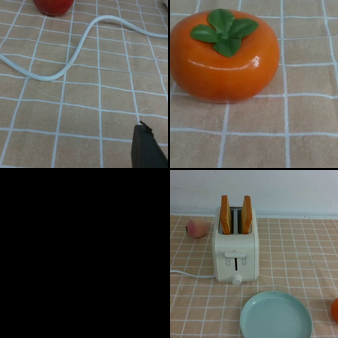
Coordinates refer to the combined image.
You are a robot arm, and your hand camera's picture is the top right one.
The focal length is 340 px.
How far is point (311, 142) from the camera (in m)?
0.254
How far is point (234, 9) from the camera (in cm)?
38.4
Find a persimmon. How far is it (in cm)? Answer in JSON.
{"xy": [223, 59], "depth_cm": 24.5}
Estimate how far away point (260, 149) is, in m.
0.249
